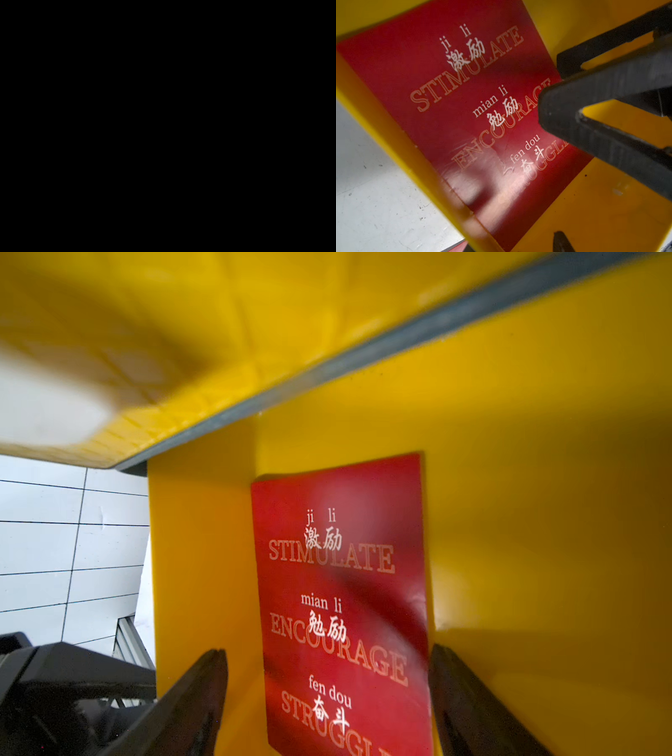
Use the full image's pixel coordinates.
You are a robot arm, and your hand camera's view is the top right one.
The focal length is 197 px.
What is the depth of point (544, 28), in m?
0.13
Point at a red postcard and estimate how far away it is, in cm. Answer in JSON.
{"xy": [467, 110], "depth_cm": 10.9}
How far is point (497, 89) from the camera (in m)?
0.12
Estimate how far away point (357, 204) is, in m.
0.15
